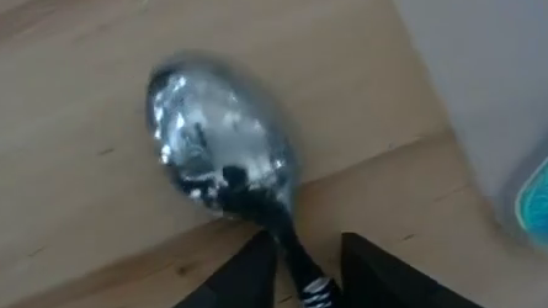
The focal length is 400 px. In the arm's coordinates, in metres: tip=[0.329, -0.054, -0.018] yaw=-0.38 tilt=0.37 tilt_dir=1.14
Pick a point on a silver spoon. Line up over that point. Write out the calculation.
Silver spoon: at (217, 144)
Going straight down, the gripper lands at: (311, 254)
Error right in the picture ≈ -0.023 m
Error up in the picture ≈ 0.027 m
Picture right, in the arm's axes = (cos(yaw), sin(yaw)) = (cos(-0.38), sin(-0.38)) = (0.929, -0.371)
Picture up, in the arm's axes = (-sin(yaw), cos(yaw)) = (0.371, 0.929)
Move = error right × picture right + error up × picture up = -0.023 × (0.929, -0.371) + 0.027 × (0.371, 0.929) = (-0.011, 0.034) m
Goal = tip + move = (0.329, -0.054) + (-0.011, 0.034) = (0.318, -0.020) m
Length of the move = √((-0.011)² + 0.034²) = 0.036 m
Lined up before the move (within 0.02 m)? 0.036 ≥ 0.02, so no
